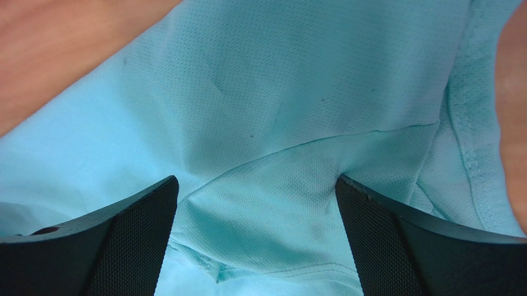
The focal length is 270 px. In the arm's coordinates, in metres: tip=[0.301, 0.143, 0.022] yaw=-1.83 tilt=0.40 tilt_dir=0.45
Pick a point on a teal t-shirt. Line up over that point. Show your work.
Teal t-shirt: pixel (268, 95)
Going straight down, the gripper lands at: (260, 174)
Error right in the picture ≈ 0.003 m
Error up in the picture ≈ 0.046 m
Picture right, in the arm's axes = (cos(yaw), sin(yaw)) = (cos(-1.83), sin(-1.83)) = (-0.256, -0.967)
Picture up, in the arm's axes = (-sin(yaw), cos(yaw)) = (0.967, -0.256)
Move = error right × picture right + error up × picture up = 0.003 × (-0.256, -0.967) + 0.046 × (0.967, -0.256) = (0.044, -0.015) m
Target = tip + move = (0.301, 0.143) + (0.044, -0.015) = (0.345, 0.128) m
Length of the move = √(0.044² + (-0.015)²) = 0.046 m
Lined up already (within 0.02 m)? 0.046 ≥ 0.02, so no
